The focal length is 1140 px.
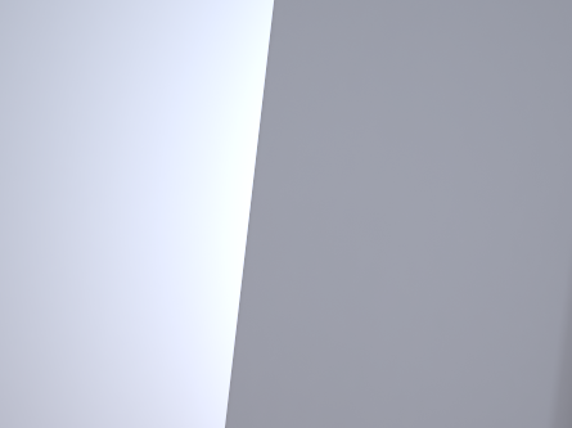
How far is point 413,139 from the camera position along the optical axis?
4.71 ft

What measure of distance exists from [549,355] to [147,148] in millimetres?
2709

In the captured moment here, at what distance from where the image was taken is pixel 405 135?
1.45 meters

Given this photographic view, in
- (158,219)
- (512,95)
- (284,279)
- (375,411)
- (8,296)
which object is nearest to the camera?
(512,95)

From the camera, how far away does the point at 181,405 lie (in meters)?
3.91

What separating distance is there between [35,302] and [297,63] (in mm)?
2148

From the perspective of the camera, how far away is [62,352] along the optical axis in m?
3.66

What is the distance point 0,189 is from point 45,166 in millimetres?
158

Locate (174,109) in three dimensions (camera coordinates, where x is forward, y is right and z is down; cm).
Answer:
(384, -36, -34)

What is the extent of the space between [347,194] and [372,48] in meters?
0.20

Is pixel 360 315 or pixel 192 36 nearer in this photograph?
pixel 360 315

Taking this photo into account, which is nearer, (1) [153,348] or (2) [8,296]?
(2) [8,296]

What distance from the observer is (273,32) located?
173 centimetres

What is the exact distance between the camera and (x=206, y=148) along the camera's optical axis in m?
3.91

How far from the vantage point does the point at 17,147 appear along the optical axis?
140 inches

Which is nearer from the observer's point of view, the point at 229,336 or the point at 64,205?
the point at 64,205

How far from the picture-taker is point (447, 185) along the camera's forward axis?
137cm

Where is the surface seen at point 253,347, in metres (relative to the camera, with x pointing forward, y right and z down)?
(1.68, -0.05, 0.20)

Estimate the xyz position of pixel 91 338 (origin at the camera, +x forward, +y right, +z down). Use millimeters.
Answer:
(3711, -624, 404)

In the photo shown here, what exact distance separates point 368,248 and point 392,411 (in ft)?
0.71

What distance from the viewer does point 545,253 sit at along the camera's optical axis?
1227 mm

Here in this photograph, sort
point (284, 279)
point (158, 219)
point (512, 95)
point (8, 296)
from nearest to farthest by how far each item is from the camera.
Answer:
point (512, 95) < point (284, 279) < point (8, 296) < point (158, 219)

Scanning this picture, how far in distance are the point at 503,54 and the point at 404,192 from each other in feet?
0.72
